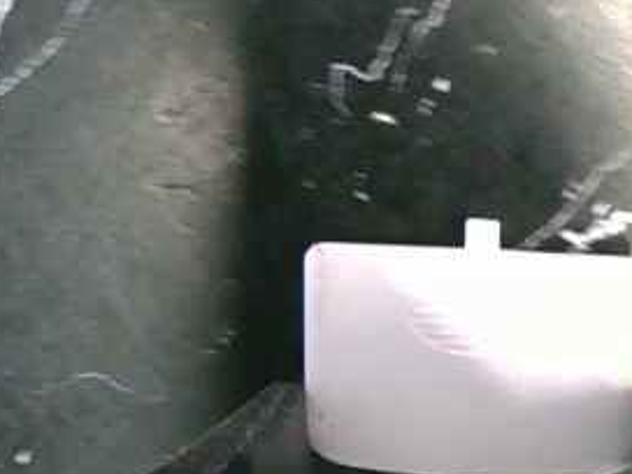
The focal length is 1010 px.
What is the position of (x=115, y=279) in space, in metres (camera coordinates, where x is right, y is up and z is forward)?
(-0.028, -0.006, 0.153)

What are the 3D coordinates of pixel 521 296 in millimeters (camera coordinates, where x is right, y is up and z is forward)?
(28, -8, 135)

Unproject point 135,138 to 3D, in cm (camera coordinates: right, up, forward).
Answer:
(-2.4, 1.3, 14.7)

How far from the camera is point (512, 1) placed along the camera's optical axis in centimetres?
13.4

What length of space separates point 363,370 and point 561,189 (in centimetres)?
3.8

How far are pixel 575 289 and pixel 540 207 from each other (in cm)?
1.4

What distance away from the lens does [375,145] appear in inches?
5.60

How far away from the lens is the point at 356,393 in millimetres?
144

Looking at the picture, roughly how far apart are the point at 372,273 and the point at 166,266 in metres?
0.031

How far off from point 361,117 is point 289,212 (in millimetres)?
17

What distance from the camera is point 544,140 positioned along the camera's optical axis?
139mm

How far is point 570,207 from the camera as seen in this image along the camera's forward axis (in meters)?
0.141

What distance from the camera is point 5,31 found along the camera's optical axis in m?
0.145

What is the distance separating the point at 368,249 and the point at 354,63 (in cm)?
2.5

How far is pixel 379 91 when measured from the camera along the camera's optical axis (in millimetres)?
140

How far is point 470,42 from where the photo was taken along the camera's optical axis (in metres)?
0.136

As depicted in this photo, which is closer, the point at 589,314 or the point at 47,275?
the point at 589,314

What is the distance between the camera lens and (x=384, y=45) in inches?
5.44
